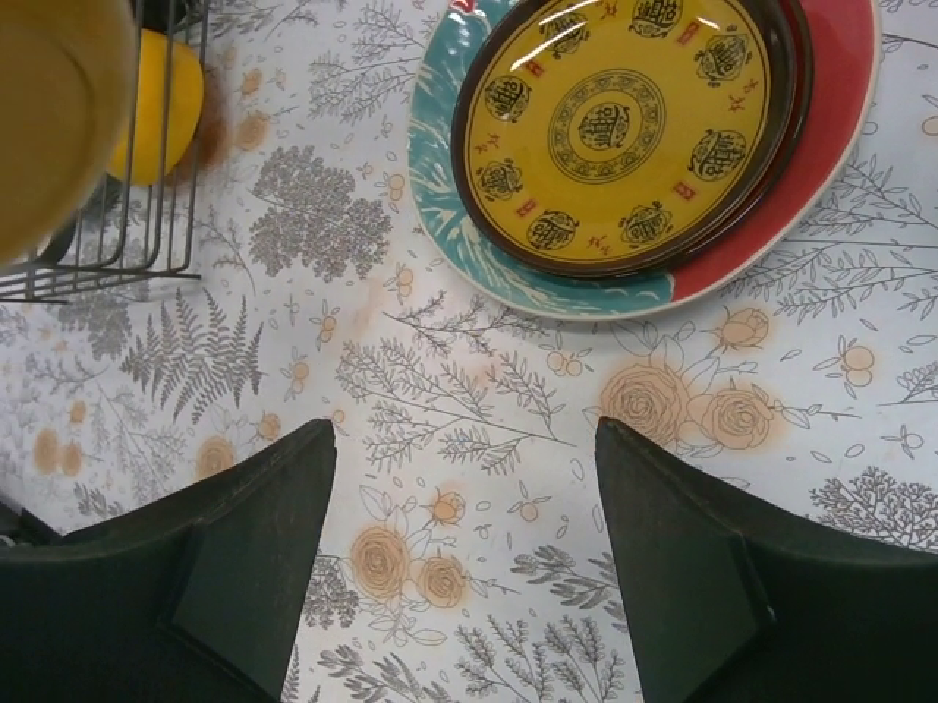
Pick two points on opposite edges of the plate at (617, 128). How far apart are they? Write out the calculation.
Actual size ≈ 14.7 cm
Edge pixels: (453, 138), (781, 138)
Apparent size = 781 - 453 = 328 px
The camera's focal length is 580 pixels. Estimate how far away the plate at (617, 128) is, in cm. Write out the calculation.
Distance = focal length × actual size / apparent size = 580 × 14.7 / 328 = 26.0 cm
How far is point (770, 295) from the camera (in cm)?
24.8
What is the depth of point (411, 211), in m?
0.339
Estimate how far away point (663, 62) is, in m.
0.253
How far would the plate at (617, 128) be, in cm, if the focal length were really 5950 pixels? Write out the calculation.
Distance = focal length × actual size / apparent size = 5950 × 14.7 / 328 = 266.7 cm
